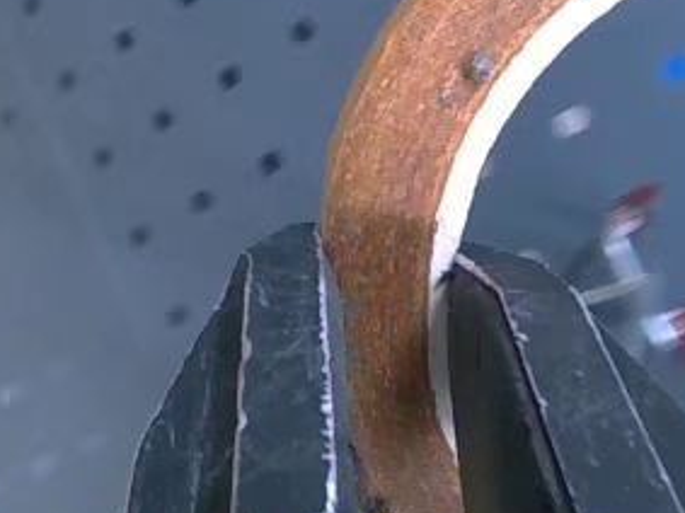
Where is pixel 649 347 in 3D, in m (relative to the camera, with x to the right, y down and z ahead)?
(0.064, 0.018, 0.204)

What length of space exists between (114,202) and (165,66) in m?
0.042

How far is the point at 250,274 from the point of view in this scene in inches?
3.40

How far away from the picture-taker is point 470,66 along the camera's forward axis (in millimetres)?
94

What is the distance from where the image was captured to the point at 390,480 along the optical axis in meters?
0.102

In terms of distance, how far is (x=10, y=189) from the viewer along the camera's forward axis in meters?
0.276

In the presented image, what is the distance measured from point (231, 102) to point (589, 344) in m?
0.172

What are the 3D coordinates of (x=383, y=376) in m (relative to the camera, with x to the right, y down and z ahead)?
(0.004, 0.012, 0.101)

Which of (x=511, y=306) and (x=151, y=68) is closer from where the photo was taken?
(x=511, y=306)

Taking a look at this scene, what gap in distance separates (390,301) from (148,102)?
0.543 feet

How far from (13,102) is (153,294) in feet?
0.225

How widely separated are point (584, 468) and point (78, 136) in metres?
0.219

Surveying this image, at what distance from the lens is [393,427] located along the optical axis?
0.334 ft

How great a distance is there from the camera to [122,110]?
25.2 centimetres

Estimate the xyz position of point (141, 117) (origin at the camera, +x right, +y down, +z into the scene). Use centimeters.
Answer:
(-5.3, -3.7, 25.0)

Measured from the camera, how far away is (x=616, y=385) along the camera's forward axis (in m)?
0.074

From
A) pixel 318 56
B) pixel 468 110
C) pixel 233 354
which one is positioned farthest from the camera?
pixel 318 56

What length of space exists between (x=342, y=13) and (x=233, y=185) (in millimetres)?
53

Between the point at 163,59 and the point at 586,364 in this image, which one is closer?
the point at 586,364

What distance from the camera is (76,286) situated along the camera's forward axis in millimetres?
275

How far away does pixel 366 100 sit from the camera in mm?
97

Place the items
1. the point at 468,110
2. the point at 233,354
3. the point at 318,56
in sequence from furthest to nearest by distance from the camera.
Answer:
the point at 318,56 → the point at 468,110 → the point at 233,354
